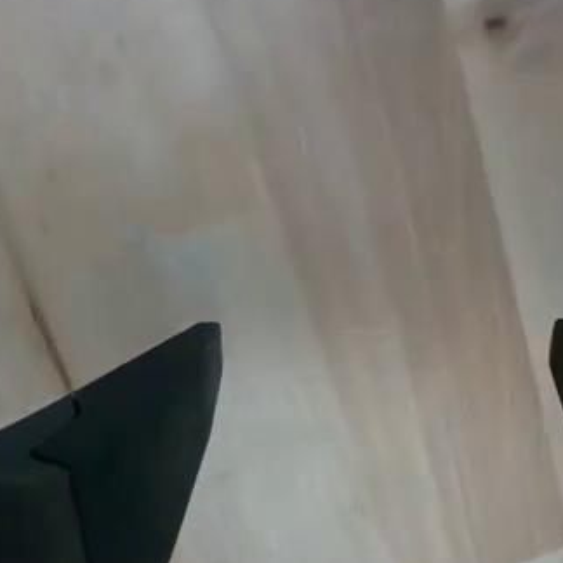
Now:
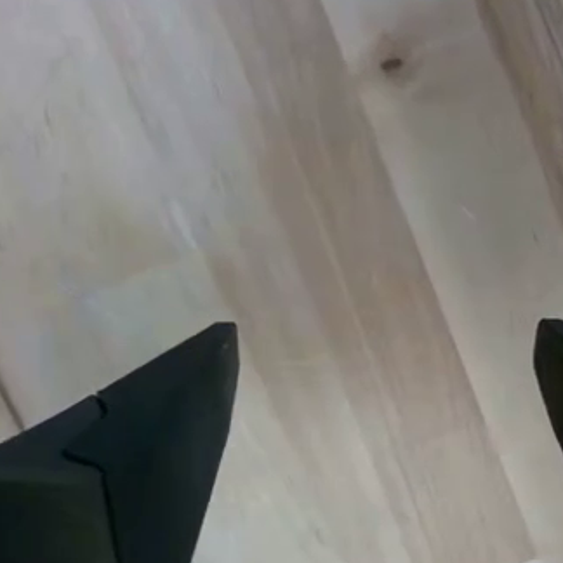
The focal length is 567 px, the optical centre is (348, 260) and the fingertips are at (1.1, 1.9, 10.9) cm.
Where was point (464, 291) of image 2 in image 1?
[539, 273]
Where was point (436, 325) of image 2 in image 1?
[507, 307]
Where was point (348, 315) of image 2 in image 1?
[418, 287]
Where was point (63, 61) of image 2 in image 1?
out of view
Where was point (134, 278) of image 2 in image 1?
[199, 229]
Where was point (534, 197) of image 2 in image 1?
out of view
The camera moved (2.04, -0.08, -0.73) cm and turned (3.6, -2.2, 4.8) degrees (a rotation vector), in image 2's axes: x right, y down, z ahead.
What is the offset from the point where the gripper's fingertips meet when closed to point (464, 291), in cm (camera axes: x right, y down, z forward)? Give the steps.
Match in image 1: (539, 273)
Lens distortion: small
With the camera's turn undone = (539, 273) rotated by (-3.6, 2.2, -4.8) degrees = (566, 292)
Shift in x = 566 - 464 = 102 px
Pixels from centre = 566 - 348 = 218 px
Depth = (focal length · move right - pixels from centre · move ahead) / shift = (567 · 2.04 - 218 · (-0.73)) / 102 = (1156.68 - (-159.14)) / 102 = 1315.82 / 102 = 12.9 cm
Right of the camera = (x - centre x) · depth / focal length = (464 - 348) · 12.9 / 567 = 2.6 cm
Down from the camera = (y - centre y) · depth / focal length = (291 - 260) · 12.9 / 567 = 0.7 cm
From the fingertips = (right, down, depth) - fingertips = (2.6, 0.7, 12.9) - (1.1, 1.9, 10.9) = (1.5, -1.2, 2.0) cm
Would closing now pinch that exact spot? no
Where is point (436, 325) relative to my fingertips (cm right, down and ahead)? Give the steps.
Match in image 1: (507, 307)
Lens distortion: small
With the camera's turn undone = (507, 307) rotated by (-3.6, 2.2, -4.8) degrees = (537, 329)
Shift in x = 537 - 436 = 101 px
Pixels from centre = 537 - 348 = 189 px
Depth = (focal length · move right - pixels from centre · move ahead) / shift = (567 · 2.04 - 189 · (-0.73)) / 101 = (1156.68 - (-137.97)) / 101 = 1294.65 / 101 = 12.8 cm
Right of the camera = (x - centre x) · depth / focal length = (436 - 348) · 12.8 / 567 = 2.0 cm
Down from the camera = (y - centre y) · depth / focal length = (325 - 260) · 12.8 / 567 = 1.5 cm
From the fingertips = (right, down, depth) - fingertips = (2.0, 1.5, 12.8) - (1.1, 1.9, 10.9) = (0.9, -0.4, 1.9) cm
Would closing now pinch that exact spot? no
